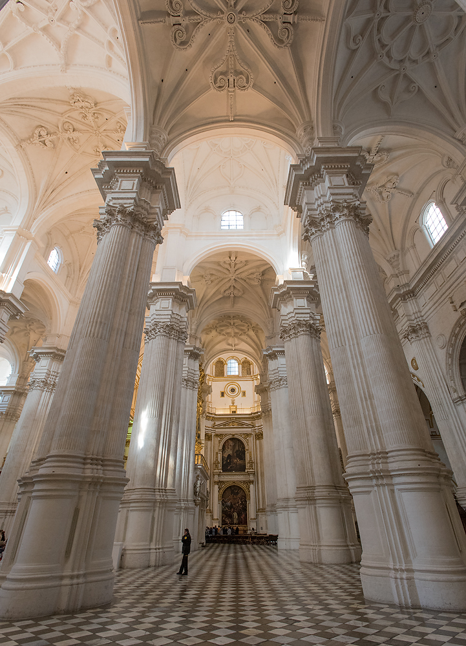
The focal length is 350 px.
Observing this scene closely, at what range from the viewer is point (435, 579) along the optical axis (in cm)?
485

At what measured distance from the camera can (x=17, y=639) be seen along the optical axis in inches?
144

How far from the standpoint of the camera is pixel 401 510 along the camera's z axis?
17.8ft

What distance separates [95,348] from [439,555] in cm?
642

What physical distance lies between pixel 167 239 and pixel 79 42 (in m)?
7.83

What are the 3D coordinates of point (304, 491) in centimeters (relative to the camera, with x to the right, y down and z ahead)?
(220, 516, 1087)

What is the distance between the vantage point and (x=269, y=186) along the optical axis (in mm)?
17953

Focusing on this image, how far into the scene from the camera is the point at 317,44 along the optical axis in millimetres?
10117

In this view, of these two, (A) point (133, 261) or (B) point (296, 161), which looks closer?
(A) point (133, 261)

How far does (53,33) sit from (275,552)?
20.8 meters

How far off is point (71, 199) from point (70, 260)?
14.4 feet

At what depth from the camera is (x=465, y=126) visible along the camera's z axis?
11477 millimetres

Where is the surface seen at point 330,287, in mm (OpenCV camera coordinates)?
(2166, -782, 7867)

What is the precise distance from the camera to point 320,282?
830 centimetres

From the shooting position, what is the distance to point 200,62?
10.9 metres

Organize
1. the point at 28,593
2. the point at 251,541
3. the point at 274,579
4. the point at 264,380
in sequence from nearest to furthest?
the point at 28,593 < the point at 274,579 < the point at 251,541 < the point at 264,380

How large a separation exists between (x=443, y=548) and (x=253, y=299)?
19.4 m

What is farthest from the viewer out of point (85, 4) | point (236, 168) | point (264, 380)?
point (264, 380)

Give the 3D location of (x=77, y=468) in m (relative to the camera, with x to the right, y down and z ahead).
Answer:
(-2.47, 2.30, 5.62)

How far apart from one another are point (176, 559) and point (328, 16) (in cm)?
1720

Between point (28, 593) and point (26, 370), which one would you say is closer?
point (28, 593)

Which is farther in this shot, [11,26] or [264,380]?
[264,380]

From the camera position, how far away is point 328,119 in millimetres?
9984
